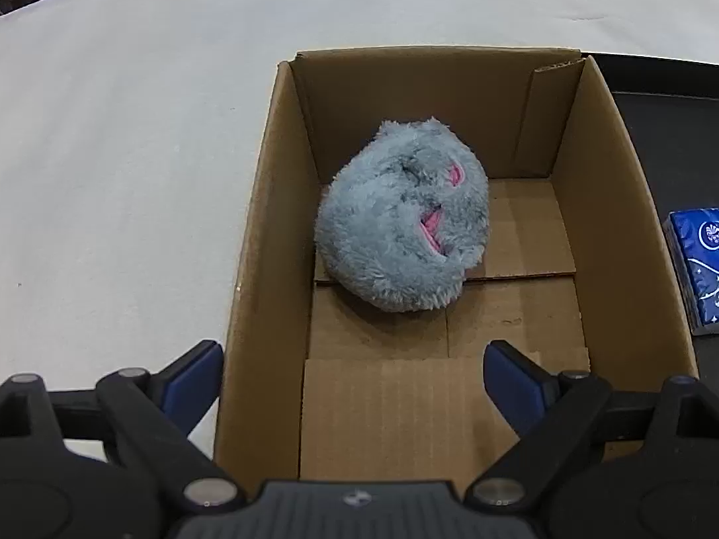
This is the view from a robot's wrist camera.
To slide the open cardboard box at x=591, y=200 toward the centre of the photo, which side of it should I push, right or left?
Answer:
right
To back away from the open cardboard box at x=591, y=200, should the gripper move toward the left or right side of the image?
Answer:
left
